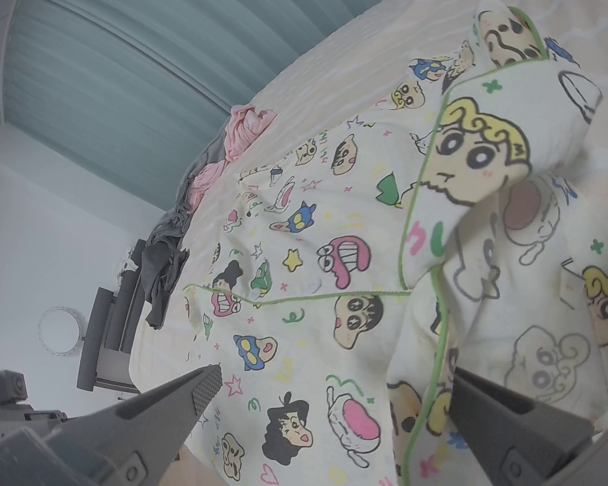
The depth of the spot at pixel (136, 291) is 1.886 metres.
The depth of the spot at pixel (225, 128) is 0.589 metres.
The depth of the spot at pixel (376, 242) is 0.155 metres.
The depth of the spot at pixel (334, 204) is 0.204 metres.
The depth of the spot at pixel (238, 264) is 0.262 metres.
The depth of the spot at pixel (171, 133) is 1.533 metres.
